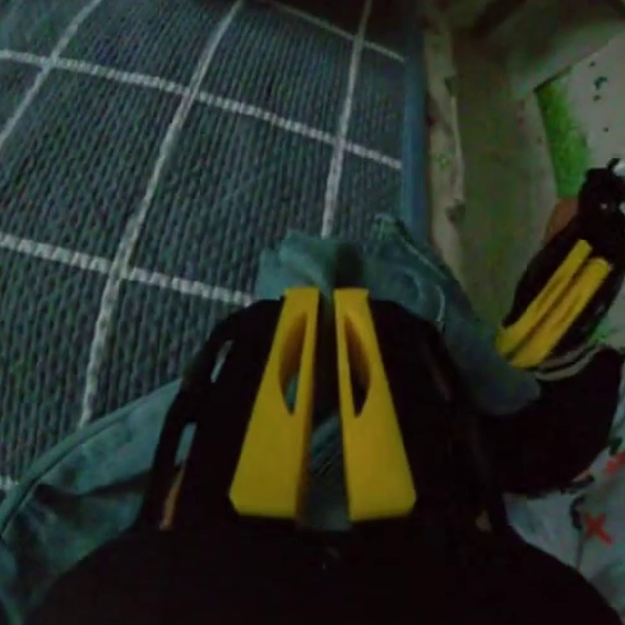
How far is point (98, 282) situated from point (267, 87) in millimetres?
255

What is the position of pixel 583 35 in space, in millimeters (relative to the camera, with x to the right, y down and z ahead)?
(1138, -1157, 959)

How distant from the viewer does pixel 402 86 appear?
402 millimetres

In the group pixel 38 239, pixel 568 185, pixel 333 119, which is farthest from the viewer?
pixel 568 185

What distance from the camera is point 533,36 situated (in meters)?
1.190

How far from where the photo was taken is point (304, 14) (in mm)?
365

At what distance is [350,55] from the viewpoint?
380 mm

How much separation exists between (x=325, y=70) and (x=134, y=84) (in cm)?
21.4

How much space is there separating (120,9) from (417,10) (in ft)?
1.524

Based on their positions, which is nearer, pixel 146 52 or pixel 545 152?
pixel 146 52

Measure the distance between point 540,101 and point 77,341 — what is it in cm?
181.6

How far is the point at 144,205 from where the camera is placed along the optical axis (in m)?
0.276

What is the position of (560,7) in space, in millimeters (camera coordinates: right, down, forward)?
(1113, -1368, 1008)

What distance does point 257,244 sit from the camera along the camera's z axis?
305mm

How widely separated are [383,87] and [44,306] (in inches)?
17.00

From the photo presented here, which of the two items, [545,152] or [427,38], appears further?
[545,152]

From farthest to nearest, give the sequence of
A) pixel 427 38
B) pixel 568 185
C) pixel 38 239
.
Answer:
pixel 568 185 → pixel 427 38 → pixel 38 239

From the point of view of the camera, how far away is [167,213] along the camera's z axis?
0.282 meters

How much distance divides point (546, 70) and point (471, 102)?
443mm

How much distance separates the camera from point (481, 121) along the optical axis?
1.247m

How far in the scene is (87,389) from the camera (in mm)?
238

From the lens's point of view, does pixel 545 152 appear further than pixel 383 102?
Yes

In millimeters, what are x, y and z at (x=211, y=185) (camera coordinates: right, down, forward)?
(-90, -110, 299)
